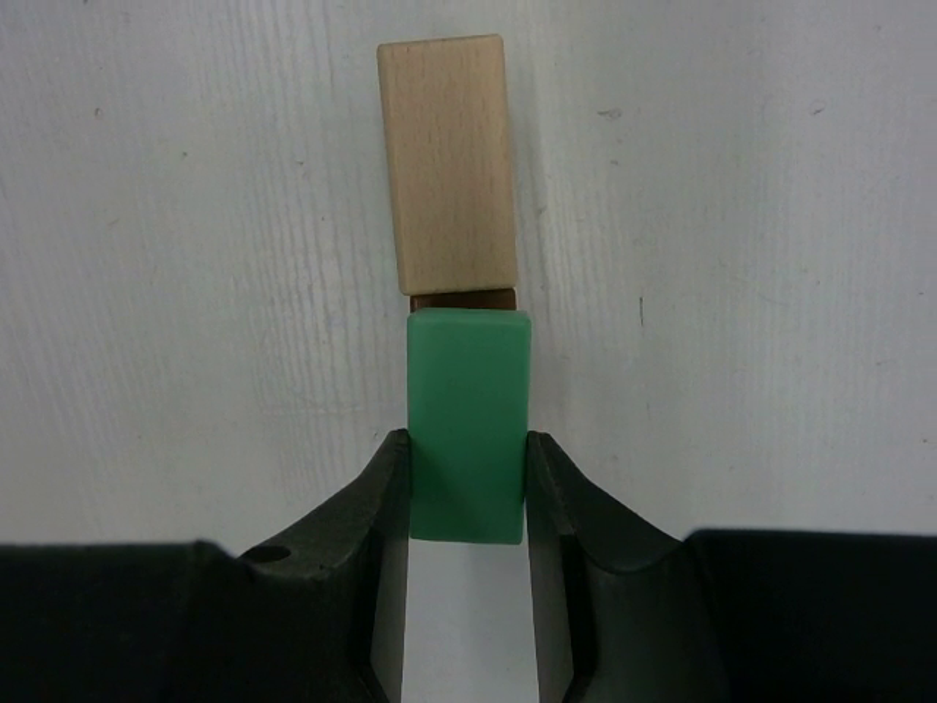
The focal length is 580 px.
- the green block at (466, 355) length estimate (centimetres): 5.8
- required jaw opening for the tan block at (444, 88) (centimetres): 2.9
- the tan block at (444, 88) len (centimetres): 5.7
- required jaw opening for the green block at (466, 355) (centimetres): 2.8
